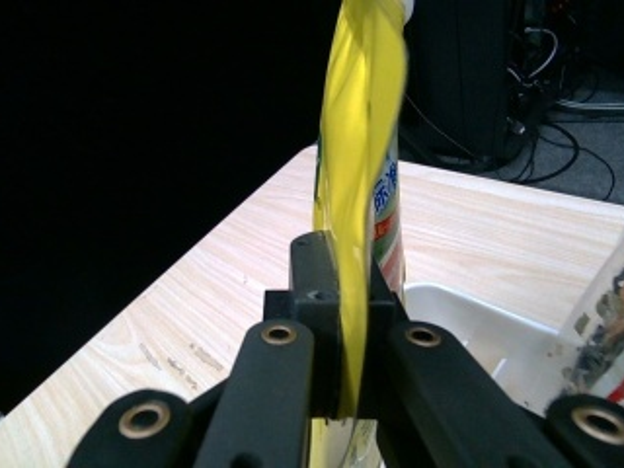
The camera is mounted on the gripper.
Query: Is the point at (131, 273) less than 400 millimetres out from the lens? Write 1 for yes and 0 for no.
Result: 0
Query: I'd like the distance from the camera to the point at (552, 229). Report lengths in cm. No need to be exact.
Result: I'd say 38 centimetres.
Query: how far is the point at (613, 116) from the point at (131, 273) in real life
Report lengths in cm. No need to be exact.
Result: Just about 157 centimetres.
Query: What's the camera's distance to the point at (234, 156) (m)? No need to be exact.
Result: 1.10 metres.
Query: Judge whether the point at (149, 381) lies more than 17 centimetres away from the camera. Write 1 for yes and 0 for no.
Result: 1
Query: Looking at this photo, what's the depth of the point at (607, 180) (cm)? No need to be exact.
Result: It's about 128 centimetres away.
